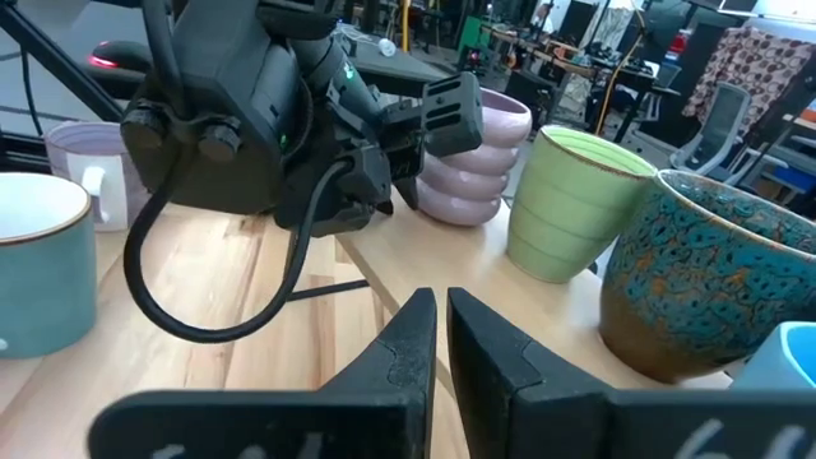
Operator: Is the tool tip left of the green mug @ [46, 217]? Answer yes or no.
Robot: No
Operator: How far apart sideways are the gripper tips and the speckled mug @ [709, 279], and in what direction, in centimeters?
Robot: 14.3 cm right
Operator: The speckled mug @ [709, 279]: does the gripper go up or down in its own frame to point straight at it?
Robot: Down
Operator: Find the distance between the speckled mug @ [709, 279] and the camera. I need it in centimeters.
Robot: 20.6 cm
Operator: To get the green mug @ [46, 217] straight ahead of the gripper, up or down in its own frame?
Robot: Down
